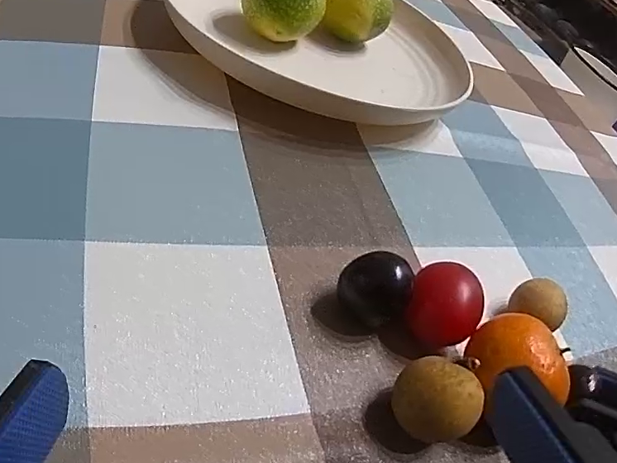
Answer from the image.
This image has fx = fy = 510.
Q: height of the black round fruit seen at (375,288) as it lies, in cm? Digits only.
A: 2.5
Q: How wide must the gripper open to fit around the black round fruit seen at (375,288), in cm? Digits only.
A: 2.5
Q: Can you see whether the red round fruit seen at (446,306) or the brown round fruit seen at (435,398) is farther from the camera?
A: red round fruit
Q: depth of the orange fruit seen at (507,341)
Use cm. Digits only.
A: 14.6
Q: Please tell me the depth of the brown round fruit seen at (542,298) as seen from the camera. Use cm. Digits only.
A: 18.1
